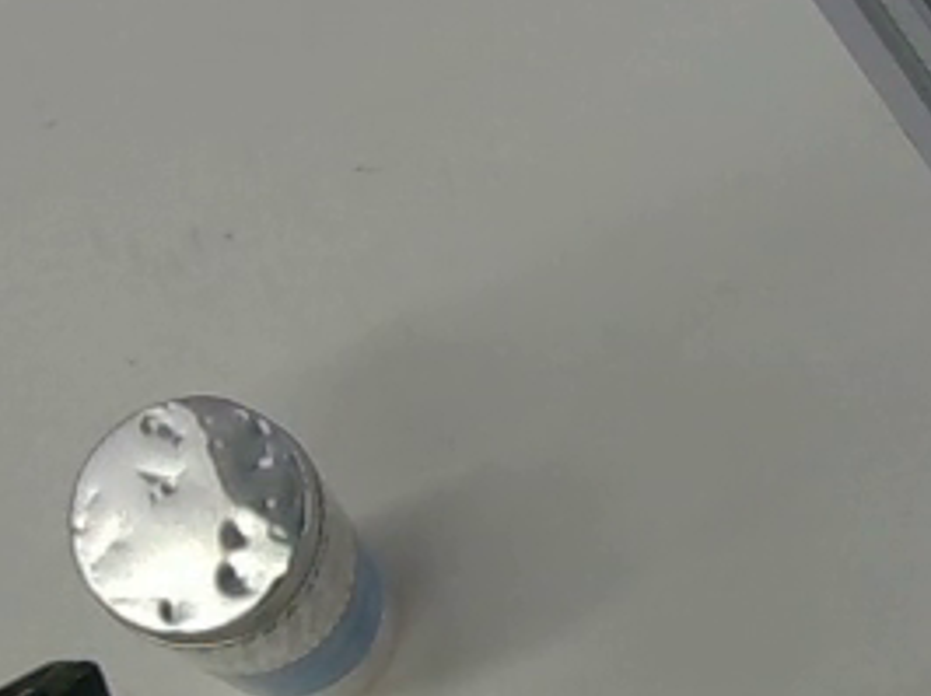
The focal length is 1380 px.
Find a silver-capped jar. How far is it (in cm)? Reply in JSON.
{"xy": [218, 543], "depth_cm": 31.2}
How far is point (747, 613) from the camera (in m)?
0.450
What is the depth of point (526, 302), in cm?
48.4
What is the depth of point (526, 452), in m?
0.468
